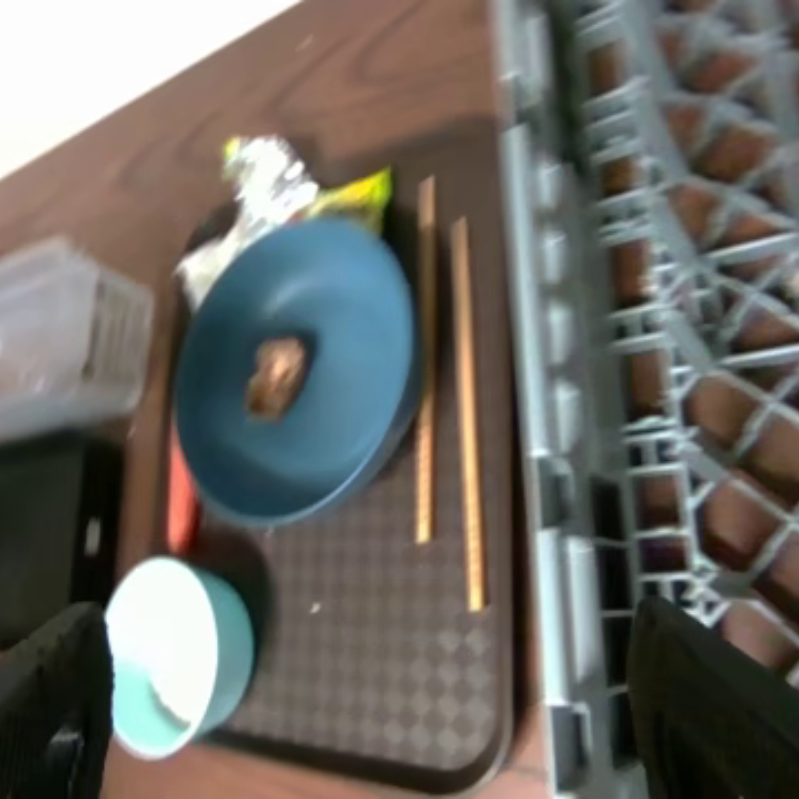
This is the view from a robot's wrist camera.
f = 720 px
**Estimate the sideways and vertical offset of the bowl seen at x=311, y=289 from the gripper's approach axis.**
0.049 m to the left, 0.072 m down

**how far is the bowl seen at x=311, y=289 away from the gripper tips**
0.433 m

